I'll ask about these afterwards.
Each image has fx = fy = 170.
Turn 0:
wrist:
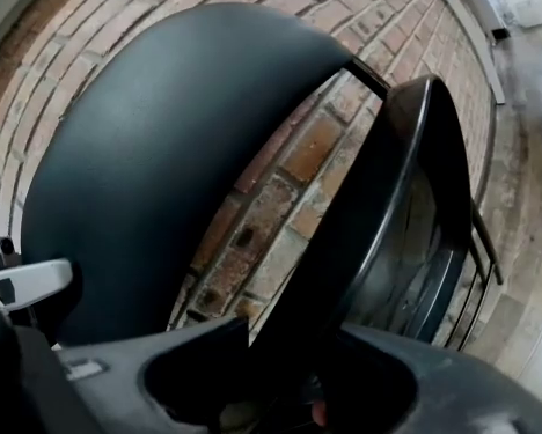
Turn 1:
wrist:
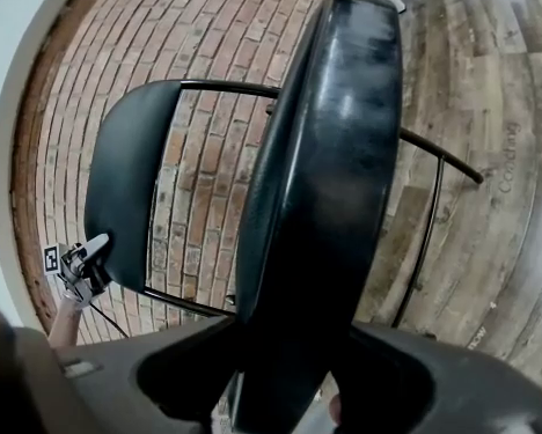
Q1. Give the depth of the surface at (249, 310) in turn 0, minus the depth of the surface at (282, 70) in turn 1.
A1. -10.0 in.

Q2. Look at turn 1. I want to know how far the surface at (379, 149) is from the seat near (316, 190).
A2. 1.2 in.

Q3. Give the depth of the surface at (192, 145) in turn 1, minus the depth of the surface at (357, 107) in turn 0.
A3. 10.3 in.

